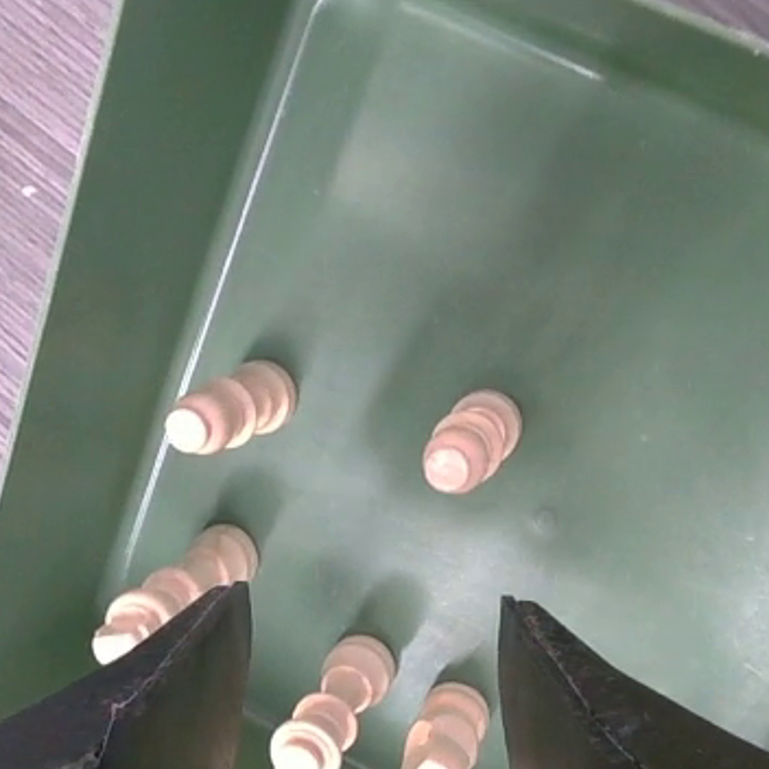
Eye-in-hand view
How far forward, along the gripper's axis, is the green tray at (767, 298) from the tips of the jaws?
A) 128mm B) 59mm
B
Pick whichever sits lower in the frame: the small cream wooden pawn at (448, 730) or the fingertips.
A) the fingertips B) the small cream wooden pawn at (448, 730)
B
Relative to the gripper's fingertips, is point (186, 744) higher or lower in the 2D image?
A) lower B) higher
A
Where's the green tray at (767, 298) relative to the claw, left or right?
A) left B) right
B
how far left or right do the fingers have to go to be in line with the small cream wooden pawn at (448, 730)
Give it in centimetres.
1.7cm right
